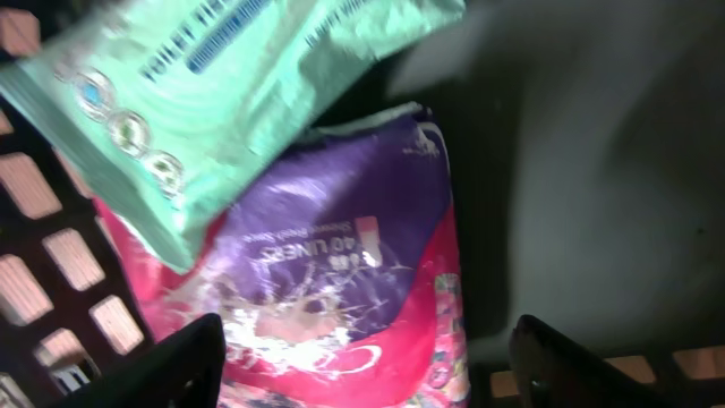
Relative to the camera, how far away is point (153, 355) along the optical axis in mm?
69

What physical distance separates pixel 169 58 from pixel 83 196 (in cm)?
10.9

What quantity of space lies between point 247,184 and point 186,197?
1.7 centimetres

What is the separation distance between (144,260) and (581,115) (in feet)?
0.557

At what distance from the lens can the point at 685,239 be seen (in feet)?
0.472

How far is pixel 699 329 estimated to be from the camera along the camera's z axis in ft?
0.497

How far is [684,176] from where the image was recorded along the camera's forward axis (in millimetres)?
137

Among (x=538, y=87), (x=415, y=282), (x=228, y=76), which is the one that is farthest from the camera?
(x=538, y=87)

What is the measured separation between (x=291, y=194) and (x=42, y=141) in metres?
0.125

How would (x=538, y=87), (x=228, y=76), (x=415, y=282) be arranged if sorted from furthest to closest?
(x=538, y=87), (x=415, y=282), (x=228, y=76)

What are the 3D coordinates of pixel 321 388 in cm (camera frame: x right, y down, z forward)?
(-1.6, 6.7, 13.4)

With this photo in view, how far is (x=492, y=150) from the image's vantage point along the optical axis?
0.490 ft

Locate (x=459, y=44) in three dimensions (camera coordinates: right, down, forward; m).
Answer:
(0.035, -0.060, 0.138)

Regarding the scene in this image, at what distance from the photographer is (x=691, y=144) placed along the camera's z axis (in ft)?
0.437

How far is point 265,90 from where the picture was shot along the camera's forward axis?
0.319ft

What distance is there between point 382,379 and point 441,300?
36mm

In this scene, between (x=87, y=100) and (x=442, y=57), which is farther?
(x=442, y=57)

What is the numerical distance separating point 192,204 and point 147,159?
0.017m

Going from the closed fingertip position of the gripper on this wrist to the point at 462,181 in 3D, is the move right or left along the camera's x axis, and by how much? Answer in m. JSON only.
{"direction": "right", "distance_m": 0.042}

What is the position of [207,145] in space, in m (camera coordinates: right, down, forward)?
(-0.043, -0.016, 0.101)

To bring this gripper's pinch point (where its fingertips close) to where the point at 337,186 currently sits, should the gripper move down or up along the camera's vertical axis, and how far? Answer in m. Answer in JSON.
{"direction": "up", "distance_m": 0.039}

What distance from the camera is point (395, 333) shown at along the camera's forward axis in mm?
122

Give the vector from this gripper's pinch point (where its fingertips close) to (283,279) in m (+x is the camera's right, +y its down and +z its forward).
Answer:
(-0.025, -0.010, 0.023)

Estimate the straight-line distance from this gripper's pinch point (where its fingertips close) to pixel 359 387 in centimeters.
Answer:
4.9

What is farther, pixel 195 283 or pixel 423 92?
pixel 423 92

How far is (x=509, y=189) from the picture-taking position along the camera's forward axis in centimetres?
15.3

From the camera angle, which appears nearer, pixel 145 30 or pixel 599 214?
pixel 145 30
